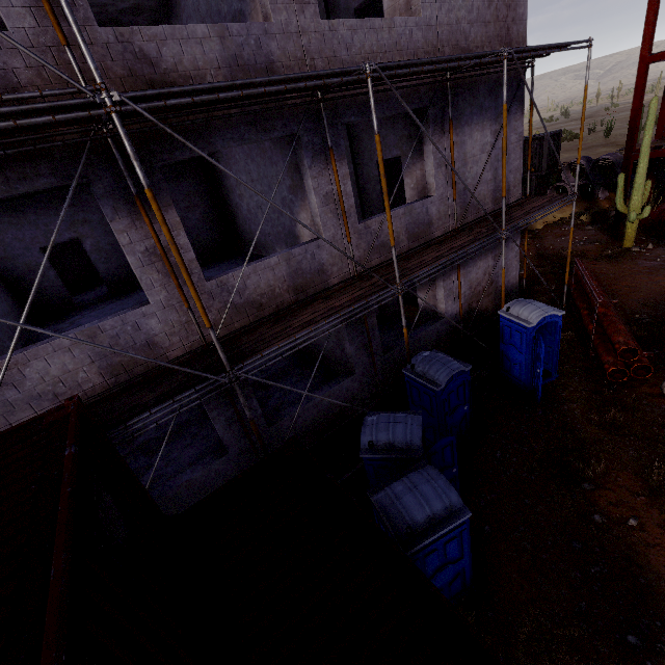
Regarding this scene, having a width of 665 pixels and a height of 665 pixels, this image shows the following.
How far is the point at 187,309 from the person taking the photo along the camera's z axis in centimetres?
637

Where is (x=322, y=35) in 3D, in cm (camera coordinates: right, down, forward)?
(-20, -595, 667)

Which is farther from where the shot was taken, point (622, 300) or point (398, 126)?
point (622, 300)

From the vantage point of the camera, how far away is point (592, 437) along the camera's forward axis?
7910mm

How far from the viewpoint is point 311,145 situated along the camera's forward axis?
23.4 feet

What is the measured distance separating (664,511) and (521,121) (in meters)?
11.3

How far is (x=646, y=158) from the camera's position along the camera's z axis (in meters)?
14.7

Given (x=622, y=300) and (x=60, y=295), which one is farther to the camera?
(x=622, y=300)

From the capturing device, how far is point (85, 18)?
4.77m

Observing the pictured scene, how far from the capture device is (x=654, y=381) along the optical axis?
8.95 metres

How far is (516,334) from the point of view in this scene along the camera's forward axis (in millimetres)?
9227

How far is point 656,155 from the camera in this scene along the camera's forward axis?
52.9 feet

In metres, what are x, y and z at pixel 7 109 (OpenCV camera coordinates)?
(-3.34, -2.30, 3.42)

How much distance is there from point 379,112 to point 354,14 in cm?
444

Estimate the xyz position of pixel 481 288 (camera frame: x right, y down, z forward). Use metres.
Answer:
(5.47, -1.62, 12.20)

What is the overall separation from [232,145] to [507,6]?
923 centimetres

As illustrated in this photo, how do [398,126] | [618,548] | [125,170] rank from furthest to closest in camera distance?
[398,126] > [618,548] > [125,170]

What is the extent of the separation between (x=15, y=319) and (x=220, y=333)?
24.8ft

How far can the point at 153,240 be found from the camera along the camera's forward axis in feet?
19.6

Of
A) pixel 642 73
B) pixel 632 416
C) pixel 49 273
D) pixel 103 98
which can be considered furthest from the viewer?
pixel 642 73

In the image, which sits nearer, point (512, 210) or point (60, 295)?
point (512, 210)

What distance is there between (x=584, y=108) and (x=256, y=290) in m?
10.8

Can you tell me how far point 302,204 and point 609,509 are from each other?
9.51m
